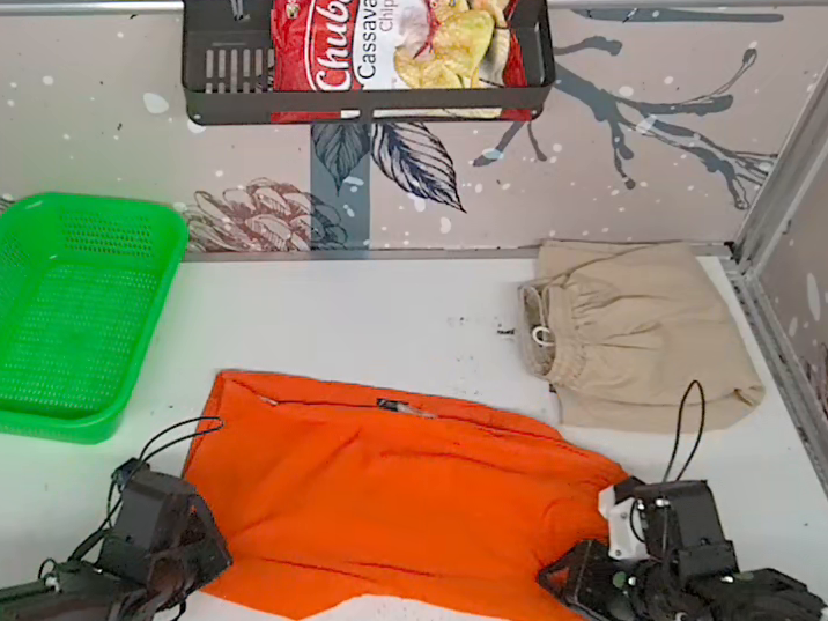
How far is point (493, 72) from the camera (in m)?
0.894
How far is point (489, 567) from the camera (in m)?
0.935
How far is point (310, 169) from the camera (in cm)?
117.6
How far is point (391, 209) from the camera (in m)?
1.225
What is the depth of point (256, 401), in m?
1.040
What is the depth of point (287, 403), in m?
1.045
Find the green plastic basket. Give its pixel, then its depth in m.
(52, 331), 1.150 m
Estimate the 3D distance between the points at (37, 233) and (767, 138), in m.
1.005
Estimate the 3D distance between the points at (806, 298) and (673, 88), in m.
0.345
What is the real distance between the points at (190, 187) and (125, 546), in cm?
61.0
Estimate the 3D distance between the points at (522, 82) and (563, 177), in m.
0.305
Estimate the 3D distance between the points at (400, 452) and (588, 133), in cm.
50.6
